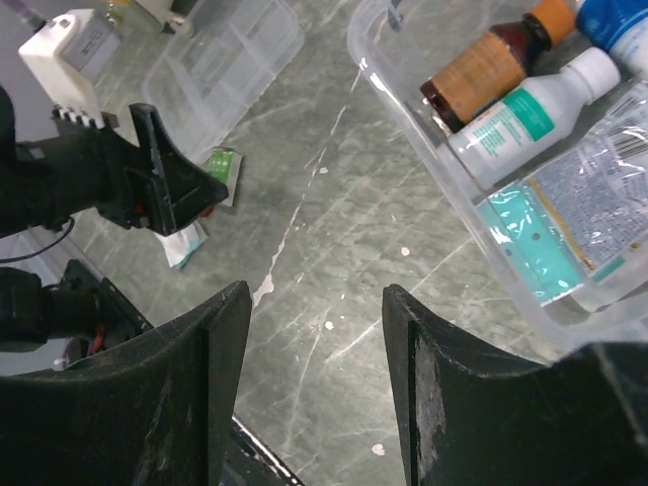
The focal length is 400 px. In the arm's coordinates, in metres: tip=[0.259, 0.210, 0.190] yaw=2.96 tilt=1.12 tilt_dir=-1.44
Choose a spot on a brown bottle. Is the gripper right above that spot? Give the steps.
Brown bottle: pixel (487, 71)
Where the gripper would land: (453, 292)
Gap right in the picture: about 0.040 m
Gap up in the picture: about 0.145 m
Picture right, in the arm's axes = (cos(yaw), sin(yaw)) = (cos(2.96), sin(2.96)) = (-0.984, 0.181)
Picture up, in the arm's axes = (-sin(yaw), cos(yaw)) = (-0.181, -0.984)
Move = gap right * picture right + gap up * picture up = 0.040 * (-0.984, 0.181) + 0.145 * (-0.181, -0.984) = (-0.066, -0.135) m
Target = tip + move = (0.259, 0.210) + (-0.066, -0.135) = (0.193, 0.075) m
Distance to move = sqrt((-0.066)^2 + (-0.135)^2) = 0.150 m
Lined up (within 0.02 m)? 0.150 >= 0.02, so no
